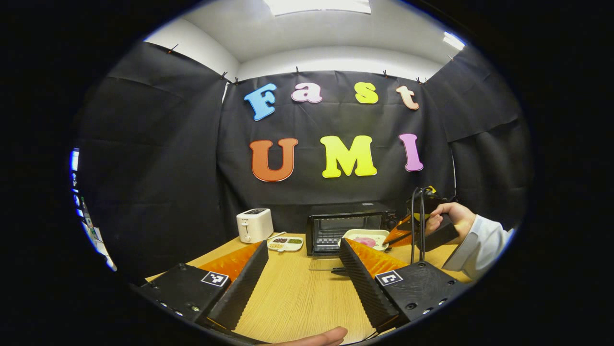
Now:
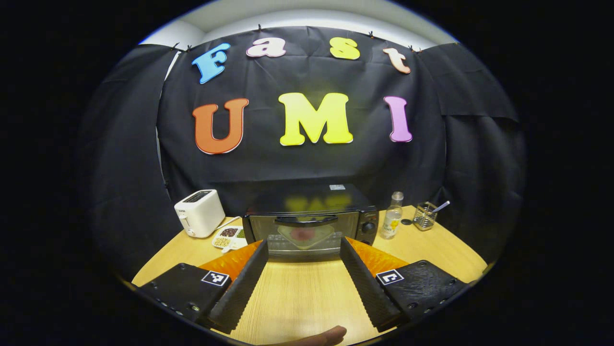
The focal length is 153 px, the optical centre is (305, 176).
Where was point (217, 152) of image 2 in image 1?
[271, 180]
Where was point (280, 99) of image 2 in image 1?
[321, 141]
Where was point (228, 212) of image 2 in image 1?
[276, 229]
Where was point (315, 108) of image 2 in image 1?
[348, 149]
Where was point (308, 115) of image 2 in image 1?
[342, 154]
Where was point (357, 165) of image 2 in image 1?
[381, 191]
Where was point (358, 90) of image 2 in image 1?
[378, 131]
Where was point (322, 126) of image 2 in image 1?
[353, 163]
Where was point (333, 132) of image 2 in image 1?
[361, 167]
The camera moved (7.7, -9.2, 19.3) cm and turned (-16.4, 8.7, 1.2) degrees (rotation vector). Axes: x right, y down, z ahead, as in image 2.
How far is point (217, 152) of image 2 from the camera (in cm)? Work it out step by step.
In image 1: (271, 180)
Lens distortion: too large to triangulate
Estimated depth: about 62.2 cm
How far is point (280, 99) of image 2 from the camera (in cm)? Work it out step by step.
In image 1: (321, 141)
Lens distortion: too large to triangulate
Estimated depth: about 60.1 cm
